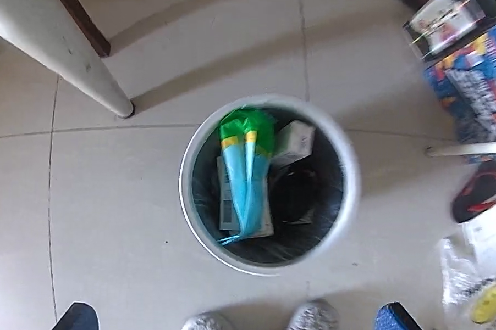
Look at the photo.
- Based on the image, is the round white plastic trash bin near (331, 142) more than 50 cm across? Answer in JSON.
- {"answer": false}
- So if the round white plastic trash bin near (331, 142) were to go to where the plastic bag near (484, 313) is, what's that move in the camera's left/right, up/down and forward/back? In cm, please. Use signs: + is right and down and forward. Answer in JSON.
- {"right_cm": 48.9, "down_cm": 36.1, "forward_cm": 17.5}
